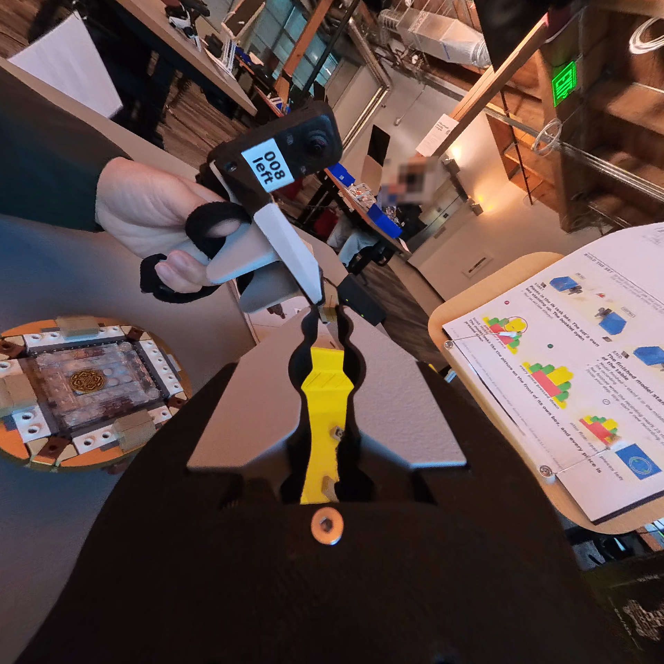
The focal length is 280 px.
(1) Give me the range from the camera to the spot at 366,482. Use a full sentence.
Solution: The depth of the spot at 366,482 is 293 mm.
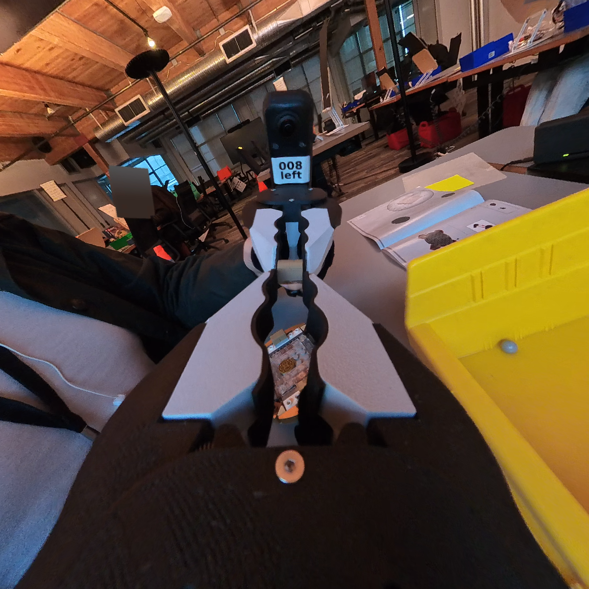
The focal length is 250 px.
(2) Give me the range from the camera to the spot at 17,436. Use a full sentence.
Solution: The depth of the spot at 17,436 is 213 mm.
